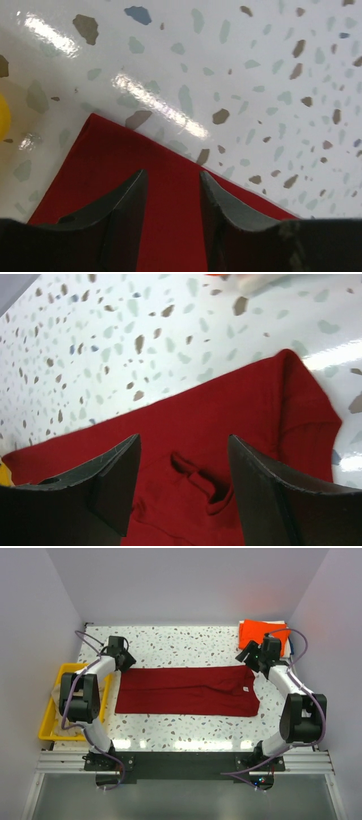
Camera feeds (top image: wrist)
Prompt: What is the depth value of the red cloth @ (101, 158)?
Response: About 169 millimeters from the camera.

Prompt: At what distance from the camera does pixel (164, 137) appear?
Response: Looks like 193 millimeters.

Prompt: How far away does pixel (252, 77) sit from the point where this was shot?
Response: Roughly 214 millimeters from the viewpoint.

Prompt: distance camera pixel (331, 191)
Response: 316 millimeters from the camera.

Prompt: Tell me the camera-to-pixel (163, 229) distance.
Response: It's roughly 214 millimeters from the lens.

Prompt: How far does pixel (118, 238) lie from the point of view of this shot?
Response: Maybe 79 millimeters.

